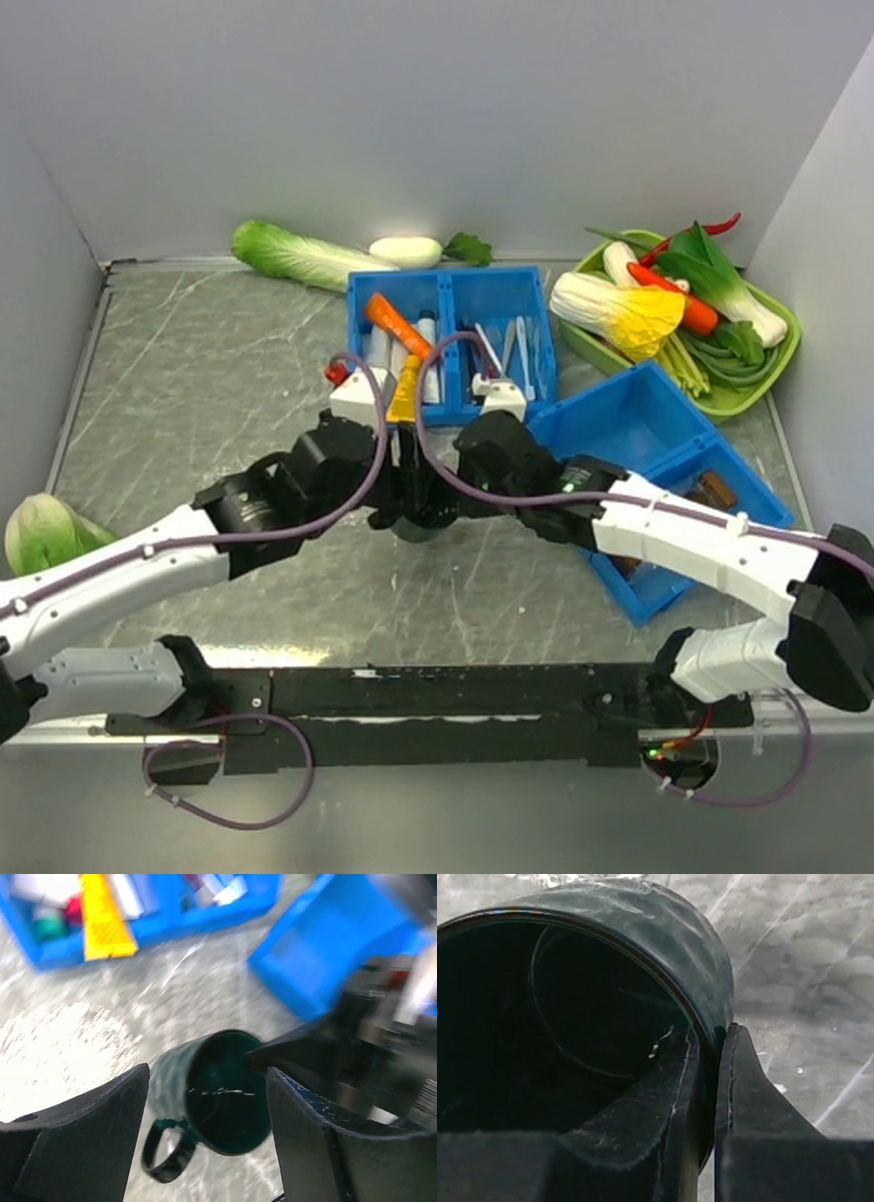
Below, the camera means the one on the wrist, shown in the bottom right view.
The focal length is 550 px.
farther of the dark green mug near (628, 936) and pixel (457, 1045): pixel (457, 1045)
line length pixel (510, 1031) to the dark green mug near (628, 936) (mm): 82
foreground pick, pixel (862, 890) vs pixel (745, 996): pixel (862, 890)
